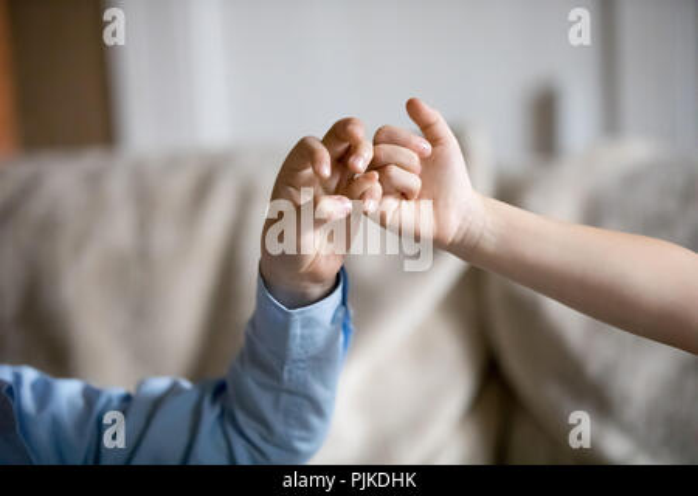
The shirt cuff at column 303, row 323 or pixel column 34, row 293: which one is nearer the camera?
Answer:
The shirt cuff at column 303, row 323.
Which of the two, pixel column 303, row 284 or pixel column 601, row 352, is further from the camera?
Answer:
Pixel column 601, row 352.
Find the depth of pixel column 653, row 210. Report lengths in m.
Answer:
About 0.769 meters.
